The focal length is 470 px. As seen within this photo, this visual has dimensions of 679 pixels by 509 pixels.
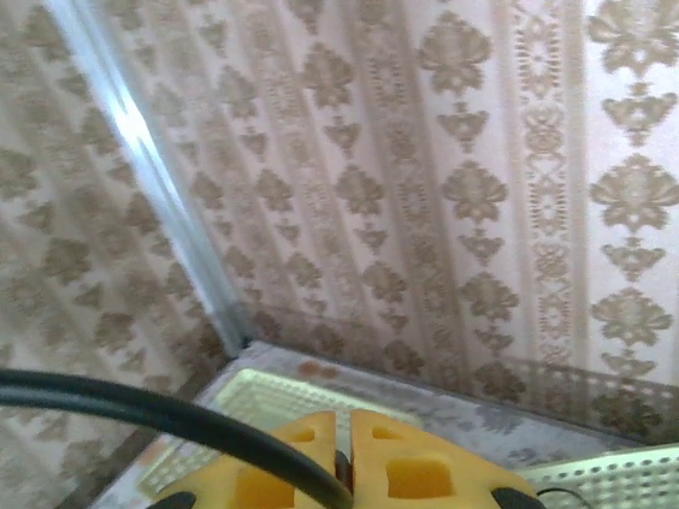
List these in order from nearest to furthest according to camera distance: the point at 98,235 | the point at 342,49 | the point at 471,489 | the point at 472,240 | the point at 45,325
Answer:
1. the point at 471,489
2. the point at 342,49
3. the point at 472,240
4. the point at 45,325
5. the point at 98,235

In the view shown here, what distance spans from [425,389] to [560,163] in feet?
1.232

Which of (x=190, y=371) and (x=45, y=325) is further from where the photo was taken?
(x=190, y=371)

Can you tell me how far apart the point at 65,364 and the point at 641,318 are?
728 millimetres

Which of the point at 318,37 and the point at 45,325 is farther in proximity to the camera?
the point at 45,325

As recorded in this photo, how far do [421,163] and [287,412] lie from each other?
40.1 centimetres

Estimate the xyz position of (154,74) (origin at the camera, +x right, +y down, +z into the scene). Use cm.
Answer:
(-25.4, -24.8, 64.2)

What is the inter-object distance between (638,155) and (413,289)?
11.71 inches

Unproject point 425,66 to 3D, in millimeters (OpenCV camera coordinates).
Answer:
(79, -173, 433)

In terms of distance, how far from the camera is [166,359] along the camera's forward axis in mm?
805

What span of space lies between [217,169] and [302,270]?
0.639 feet

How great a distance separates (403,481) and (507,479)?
15 mm

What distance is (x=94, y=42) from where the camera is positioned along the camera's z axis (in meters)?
0.643

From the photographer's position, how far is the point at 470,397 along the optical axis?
64.2 cm

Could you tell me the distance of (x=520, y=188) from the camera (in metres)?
0.449

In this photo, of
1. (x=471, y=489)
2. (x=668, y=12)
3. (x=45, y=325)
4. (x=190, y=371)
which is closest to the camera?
(x=471, y=489)

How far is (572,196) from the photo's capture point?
426 millimetres

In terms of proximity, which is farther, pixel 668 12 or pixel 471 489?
pixel 668 12

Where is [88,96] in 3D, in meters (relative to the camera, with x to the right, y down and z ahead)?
(-0.357, -0.224, 0.661)

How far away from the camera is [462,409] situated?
24.15 inches

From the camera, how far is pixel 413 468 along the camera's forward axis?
7.0 cm

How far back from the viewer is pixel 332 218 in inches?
24.19

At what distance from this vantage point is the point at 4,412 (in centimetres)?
61.1
